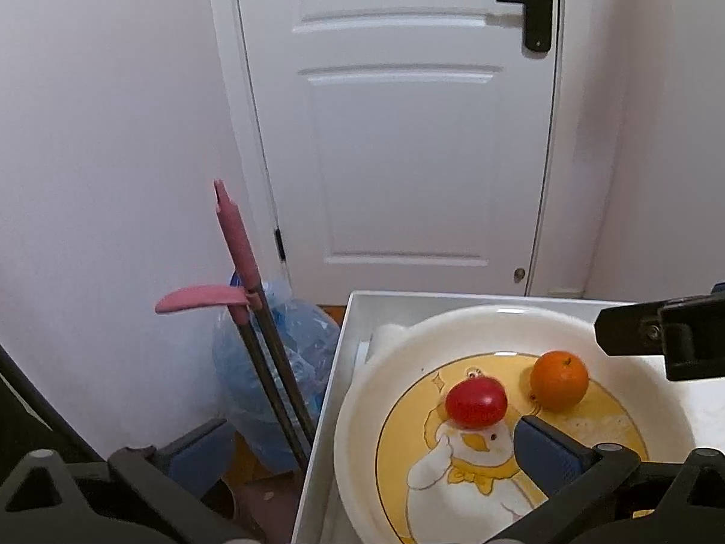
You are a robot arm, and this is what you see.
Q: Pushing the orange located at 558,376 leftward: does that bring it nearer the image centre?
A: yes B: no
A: A: yes
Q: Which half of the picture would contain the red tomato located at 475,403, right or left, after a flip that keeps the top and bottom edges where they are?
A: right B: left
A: B: left
